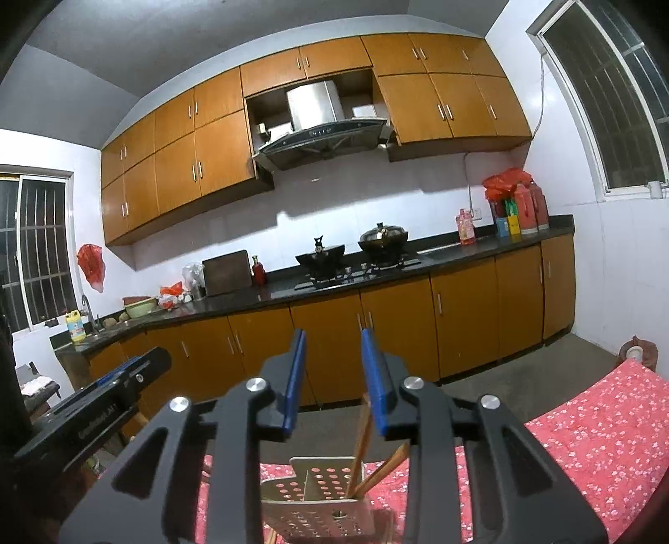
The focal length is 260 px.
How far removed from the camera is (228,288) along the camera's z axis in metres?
1.890

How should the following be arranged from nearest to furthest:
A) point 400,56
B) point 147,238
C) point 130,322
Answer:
point 400,56 < point 130,322 < point 147,238

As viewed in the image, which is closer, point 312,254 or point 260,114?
point 312,254

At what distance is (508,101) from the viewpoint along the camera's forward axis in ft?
4.158

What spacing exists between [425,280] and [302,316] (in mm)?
674

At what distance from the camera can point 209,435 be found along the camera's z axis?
0.066 m

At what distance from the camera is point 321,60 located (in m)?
1.338

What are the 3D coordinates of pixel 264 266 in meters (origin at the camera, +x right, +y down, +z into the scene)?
(-0.533, -0.047, 1.919)

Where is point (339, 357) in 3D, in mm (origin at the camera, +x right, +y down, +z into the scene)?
(33, 468, 1372)

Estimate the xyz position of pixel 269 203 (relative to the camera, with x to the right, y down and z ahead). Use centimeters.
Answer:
(-48.5, -53.0, 186.6)

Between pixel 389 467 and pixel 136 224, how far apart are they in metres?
2.225

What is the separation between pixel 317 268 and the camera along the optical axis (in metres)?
1.535

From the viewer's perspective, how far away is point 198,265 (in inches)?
74.52

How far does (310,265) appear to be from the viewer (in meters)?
1.550

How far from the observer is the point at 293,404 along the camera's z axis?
0.257 feet

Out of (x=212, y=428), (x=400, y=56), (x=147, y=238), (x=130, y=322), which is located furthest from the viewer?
(x=147, y=238)

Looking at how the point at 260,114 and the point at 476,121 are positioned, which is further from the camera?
the point at 260,114

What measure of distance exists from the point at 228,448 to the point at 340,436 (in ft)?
4.578

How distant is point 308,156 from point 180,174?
92.8 centimetres

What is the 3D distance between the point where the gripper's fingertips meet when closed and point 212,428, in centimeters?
7.7

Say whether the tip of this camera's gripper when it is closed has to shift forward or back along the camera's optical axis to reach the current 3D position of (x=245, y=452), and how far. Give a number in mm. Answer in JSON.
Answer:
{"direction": "back", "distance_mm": 78}

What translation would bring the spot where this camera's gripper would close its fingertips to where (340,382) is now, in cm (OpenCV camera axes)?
(3.6, 59.9, 126.8)

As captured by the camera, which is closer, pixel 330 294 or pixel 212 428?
pixel 212 428

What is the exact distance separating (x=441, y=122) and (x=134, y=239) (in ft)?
8.874

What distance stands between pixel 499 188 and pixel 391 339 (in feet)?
4.444

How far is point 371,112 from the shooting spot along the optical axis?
1.721 m

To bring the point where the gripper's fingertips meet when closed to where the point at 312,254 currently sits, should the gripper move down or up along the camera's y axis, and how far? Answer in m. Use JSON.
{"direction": "up", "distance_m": 0.142}
